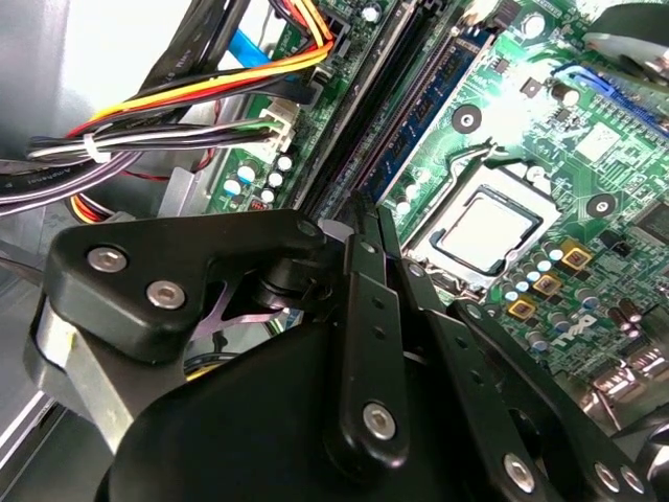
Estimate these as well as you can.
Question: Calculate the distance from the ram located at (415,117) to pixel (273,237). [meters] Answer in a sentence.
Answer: It comes to 0.093 m.

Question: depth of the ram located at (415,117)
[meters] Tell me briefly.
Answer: 0.169 m.

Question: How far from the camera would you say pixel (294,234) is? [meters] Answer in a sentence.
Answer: The depth is 0.114 m.

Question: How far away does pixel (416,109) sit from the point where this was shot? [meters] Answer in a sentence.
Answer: I'd say 0.167 m.

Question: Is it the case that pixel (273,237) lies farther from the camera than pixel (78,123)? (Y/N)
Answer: N.

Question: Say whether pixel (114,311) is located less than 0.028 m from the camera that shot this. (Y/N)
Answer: N.

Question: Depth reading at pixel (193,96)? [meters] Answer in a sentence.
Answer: That's 0.123 m.

